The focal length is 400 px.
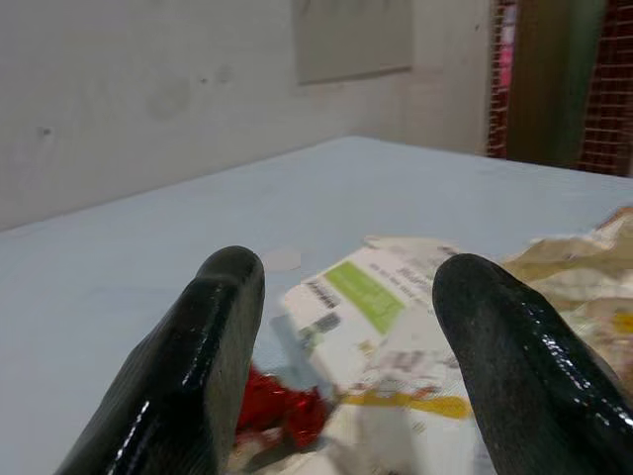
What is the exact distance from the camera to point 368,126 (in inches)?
35.03

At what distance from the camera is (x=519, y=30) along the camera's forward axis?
1.070 m

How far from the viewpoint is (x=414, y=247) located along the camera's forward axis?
0.281 meters

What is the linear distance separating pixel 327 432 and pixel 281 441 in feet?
0.072

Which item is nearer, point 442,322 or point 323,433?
point 442,322

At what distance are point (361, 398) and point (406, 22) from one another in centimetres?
89.3

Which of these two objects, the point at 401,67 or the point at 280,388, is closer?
the point at 280,388

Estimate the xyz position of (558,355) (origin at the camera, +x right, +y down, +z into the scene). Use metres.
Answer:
(0.037, 0.018, 0.062)

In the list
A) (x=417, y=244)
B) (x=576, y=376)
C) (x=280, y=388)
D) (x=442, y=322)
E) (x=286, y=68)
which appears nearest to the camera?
(x=576, y=376)

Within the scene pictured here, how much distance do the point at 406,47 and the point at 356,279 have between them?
78.8 centimetres

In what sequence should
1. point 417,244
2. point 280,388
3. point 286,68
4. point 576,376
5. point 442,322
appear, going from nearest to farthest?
point 576,376 → point 442,322 → point 280,388 → point 417,244 → point 286,68

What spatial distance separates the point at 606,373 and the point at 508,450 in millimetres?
22

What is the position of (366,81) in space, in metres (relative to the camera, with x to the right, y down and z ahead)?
(0.100, -0.340, 0.867)

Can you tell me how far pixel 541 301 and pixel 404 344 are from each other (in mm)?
127

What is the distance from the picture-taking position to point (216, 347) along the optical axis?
6.4cm

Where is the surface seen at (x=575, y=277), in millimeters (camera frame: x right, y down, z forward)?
(119, 18, 185)

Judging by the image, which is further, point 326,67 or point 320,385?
point 326,67

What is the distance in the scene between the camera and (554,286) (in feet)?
0.605

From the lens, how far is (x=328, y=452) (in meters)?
0.151

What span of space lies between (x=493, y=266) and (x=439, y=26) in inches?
38.19

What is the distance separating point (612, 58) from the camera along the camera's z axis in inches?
43.84

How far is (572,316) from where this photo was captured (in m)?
0.175

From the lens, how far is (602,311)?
17.3 cm
